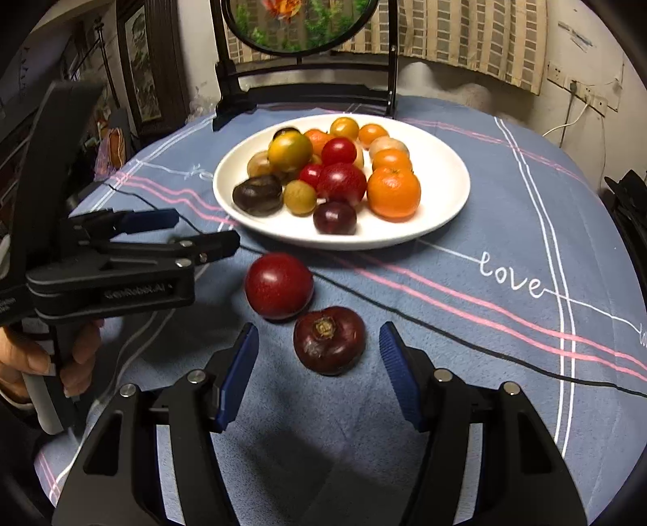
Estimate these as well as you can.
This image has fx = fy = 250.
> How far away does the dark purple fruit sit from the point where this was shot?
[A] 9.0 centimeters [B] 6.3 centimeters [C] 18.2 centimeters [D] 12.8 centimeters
[D] 12.8 centimeters
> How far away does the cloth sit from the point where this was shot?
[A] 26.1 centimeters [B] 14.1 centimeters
[B] 14.1 centimeters
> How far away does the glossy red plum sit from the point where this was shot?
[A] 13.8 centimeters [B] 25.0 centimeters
[A] 13.8 centimeters
